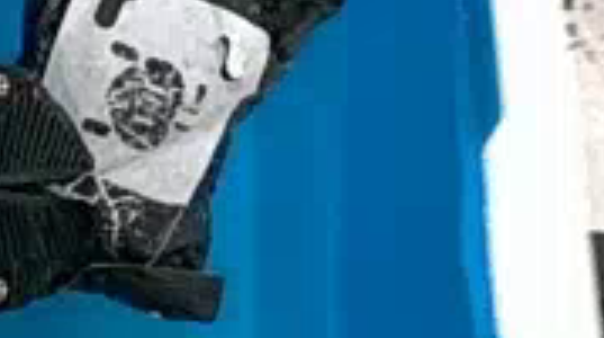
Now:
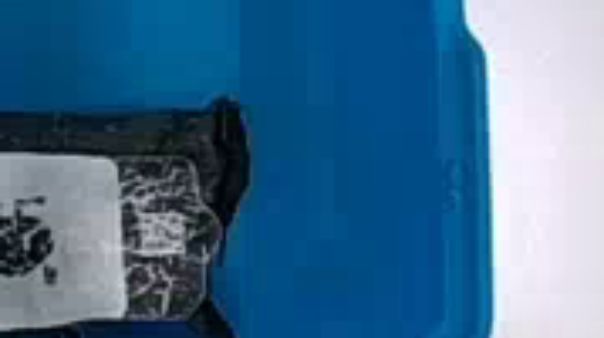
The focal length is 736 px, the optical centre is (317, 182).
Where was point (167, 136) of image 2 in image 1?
out of view
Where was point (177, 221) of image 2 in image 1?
out of view
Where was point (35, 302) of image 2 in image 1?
out of view
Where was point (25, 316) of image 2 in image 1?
out of view
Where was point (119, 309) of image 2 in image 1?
out of view
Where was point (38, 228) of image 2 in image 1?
out of view
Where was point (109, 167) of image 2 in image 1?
out of view
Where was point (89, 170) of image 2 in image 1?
out of view
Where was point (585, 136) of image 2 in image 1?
out of view
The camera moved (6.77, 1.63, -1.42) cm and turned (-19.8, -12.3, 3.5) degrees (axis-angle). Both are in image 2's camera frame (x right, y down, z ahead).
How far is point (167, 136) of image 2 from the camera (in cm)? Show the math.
Match in image 1: out of view, so can't triangulate
Estimated depth ≈ 24.6 cm
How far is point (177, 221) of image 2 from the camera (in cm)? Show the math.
Match in image 1: out of view, so can't triangulate
Estimated depth ≈ 23.4 cm
